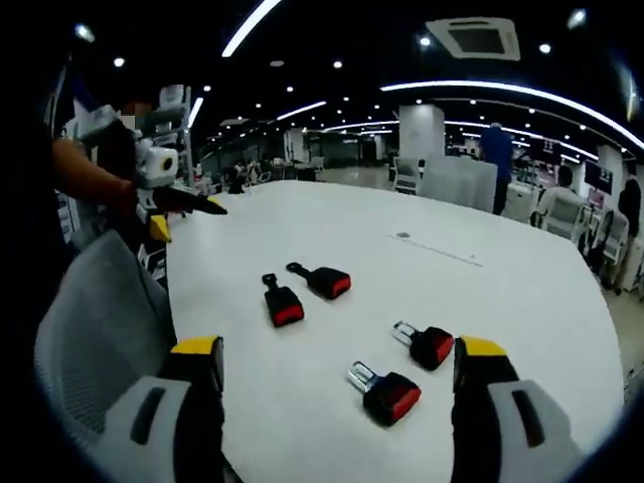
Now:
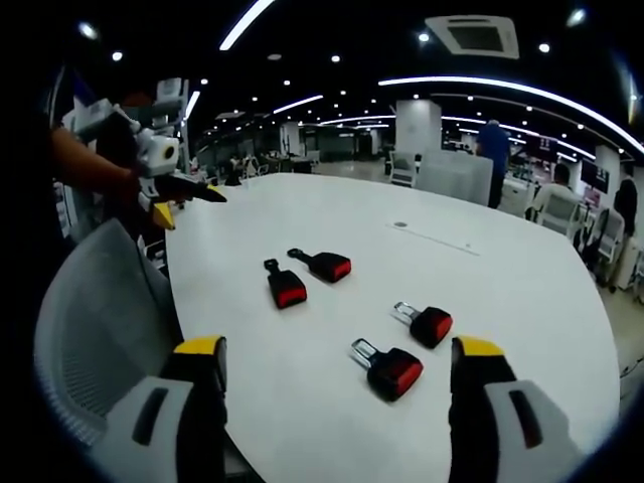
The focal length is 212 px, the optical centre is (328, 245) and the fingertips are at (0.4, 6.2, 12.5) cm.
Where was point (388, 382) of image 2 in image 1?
[384, 409]
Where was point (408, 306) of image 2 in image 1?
[408, 325]
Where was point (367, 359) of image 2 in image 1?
[364, 383]
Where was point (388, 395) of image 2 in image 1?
[384, 421]
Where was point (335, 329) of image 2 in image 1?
[333, 349]
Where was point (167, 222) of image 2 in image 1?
[163, 235]
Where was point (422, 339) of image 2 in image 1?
[421, 361]
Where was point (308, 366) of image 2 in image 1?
[304, 388]
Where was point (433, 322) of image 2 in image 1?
[434, 344]
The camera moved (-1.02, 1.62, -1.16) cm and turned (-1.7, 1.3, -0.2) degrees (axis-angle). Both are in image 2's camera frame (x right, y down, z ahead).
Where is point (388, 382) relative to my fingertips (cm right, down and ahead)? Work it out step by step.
In image 1: (384, 409)
Lens distortion: too large to triangulate
Depth by eye ≈ 17.0 cm
Right of the camera ≈ 5.8 cm
Down from the camera ≈ 13.4 cm
From the fingertips = (right, down, depth) − fingertips = (5.8, 13.4, 17.0) − (0.4, 6.2, 12.5) = (5.4, 7.2, 4.5) cm
Between the fingers? no
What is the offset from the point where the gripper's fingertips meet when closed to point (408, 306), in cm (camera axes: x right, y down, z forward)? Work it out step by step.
In image 1: (408, 325)
Lens distortion: too large to triangulate
Depth by eye ≈ 29.1 cm
Right of the camera ≈ 11.8 cm
Down from the camera ≈ 9.1 cm
From the fingertips = (right, down, depth) − fingertips = (11.8, 9.1, 29.1) − (0.4, 6.2, 12.5) = (11.4, 2.9, 16.6) cm
Between the fingers? no
